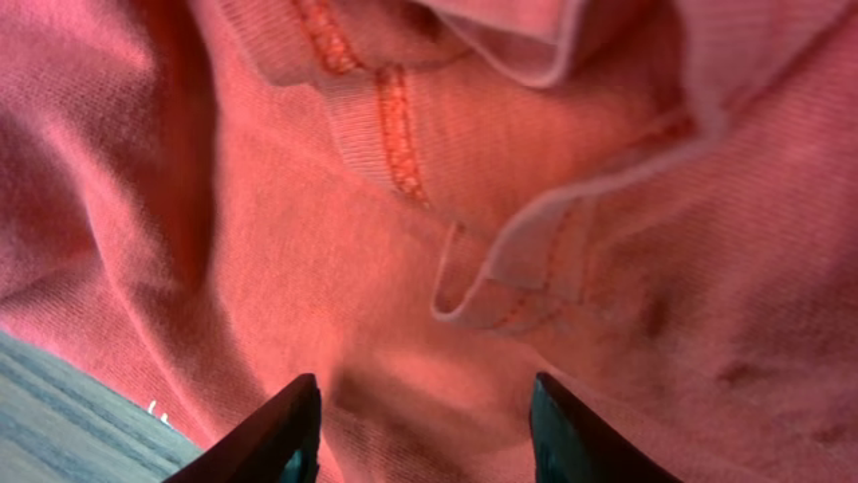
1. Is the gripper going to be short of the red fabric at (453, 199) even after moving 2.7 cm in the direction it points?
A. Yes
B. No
B
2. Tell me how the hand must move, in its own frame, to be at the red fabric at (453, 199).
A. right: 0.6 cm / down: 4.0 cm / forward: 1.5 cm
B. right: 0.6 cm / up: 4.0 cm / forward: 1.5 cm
B
